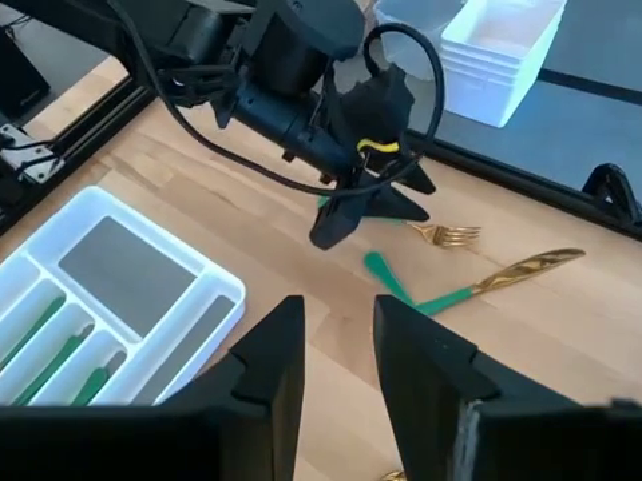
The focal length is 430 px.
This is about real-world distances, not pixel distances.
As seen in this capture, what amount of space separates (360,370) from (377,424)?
2.12 inches

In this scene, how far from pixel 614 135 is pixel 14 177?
5.890 ft

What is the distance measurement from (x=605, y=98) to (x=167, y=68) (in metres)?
1.840

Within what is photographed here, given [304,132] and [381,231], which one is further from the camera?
[381,231]

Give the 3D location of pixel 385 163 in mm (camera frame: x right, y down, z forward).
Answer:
(57, -69, 390)

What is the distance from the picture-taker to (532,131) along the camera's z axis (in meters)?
1.648

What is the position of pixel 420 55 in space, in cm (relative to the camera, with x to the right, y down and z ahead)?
(42.4, -79.2, 186.9)

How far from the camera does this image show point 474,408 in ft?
0.195

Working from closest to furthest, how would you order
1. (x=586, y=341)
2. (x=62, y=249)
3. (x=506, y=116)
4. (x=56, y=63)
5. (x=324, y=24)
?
(x=324, y=24)
(x=586, y=341)
(x=62, y=249)
(x=506, y=116)
(x=56, y=63)

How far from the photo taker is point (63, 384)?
45.4cm

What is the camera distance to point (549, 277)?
470mm

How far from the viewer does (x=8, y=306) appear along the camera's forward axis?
519 mm

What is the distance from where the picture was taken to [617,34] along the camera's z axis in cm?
182.8

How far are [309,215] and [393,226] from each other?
0.356 ft

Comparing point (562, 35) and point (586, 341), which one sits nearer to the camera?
point (586, 341)

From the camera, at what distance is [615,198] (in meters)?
0.480

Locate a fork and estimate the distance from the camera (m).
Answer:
(446,234), 0.514 m

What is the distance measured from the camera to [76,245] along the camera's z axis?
59.1 cm
